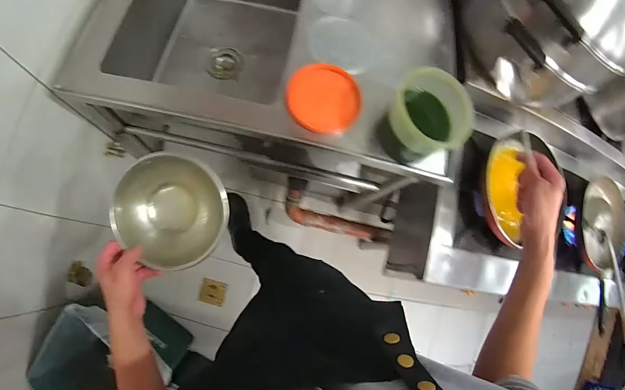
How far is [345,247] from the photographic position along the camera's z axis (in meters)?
1.430

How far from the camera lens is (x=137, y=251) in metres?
0.430

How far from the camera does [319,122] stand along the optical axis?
659 millimetres

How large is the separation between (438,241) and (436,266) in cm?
5.6

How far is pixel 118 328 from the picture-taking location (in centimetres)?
36.3

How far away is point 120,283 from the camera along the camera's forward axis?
0.378m

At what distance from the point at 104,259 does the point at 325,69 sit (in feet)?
1.737

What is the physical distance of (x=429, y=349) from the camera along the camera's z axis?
1.375 metres

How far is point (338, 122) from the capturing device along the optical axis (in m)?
0.666

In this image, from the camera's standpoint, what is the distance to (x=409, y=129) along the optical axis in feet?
1.751

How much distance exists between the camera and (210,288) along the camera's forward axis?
1.314 m

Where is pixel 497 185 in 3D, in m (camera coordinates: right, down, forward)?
(0.424, -0.016, 0.692)

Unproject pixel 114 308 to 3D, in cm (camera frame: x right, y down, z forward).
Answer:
(-25.1, 15.4, 36.9)

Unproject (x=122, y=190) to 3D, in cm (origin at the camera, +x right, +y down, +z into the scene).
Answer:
(-26.7, -0.4, 42.7)
